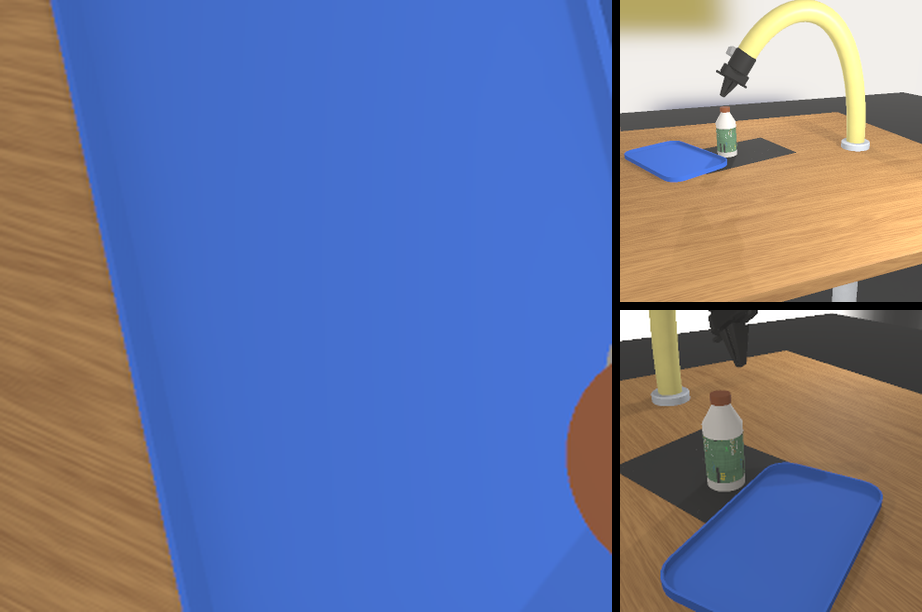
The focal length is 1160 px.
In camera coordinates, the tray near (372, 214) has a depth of 34.1 centimeters.
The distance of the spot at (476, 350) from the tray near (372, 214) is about 5.2 centimeters.
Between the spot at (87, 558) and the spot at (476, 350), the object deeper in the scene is the spot at (87, 558).
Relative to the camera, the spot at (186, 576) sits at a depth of 38.8 centimeters.
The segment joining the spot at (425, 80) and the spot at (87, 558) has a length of 21.9 centimeters.
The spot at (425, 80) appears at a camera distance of 32.6 centimeters.
